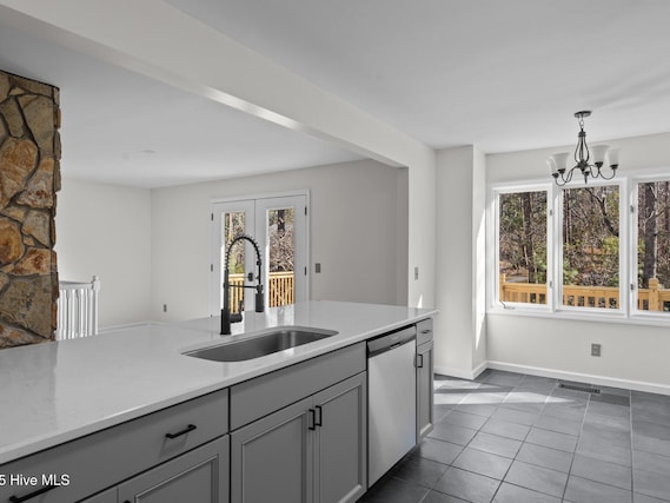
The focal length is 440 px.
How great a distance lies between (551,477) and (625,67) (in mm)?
2507

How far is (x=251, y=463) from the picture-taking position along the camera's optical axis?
152 cm

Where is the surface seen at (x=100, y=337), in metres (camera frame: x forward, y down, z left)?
(1.99, 0.39, 1.05)

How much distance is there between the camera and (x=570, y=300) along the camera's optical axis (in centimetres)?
466

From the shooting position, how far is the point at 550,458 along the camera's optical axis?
2798 mm

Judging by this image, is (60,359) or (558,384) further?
(558,384)

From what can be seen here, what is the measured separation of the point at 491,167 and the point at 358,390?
11.9 ft

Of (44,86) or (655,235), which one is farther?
(655,235)

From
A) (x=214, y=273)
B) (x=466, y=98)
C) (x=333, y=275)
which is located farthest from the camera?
(x=214, y=273)

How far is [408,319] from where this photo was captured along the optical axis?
2.64 metres

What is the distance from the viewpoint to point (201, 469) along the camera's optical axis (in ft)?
4.38

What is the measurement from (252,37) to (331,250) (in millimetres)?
3232

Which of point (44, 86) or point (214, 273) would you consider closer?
point (44, 86)

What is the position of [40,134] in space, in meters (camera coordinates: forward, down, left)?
(2.55, -0.67, 1.69)

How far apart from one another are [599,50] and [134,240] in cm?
665

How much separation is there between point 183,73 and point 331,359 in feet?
4.93

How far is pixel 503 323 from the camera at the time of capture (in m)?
4.89

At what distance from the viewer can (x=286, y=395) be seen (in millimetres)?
1684

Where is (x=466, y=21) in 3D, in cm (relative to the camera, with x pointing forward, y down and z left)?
(218, -114, -65)

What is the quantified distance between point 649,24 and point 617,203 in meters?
2.58

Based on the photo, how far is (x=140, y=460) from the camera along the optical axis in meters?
1.17

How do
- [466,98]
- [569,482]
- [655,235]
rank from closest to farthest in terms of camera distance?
[569,482] < [466,98] < [655,235]

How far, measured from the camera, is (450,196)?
4695mm
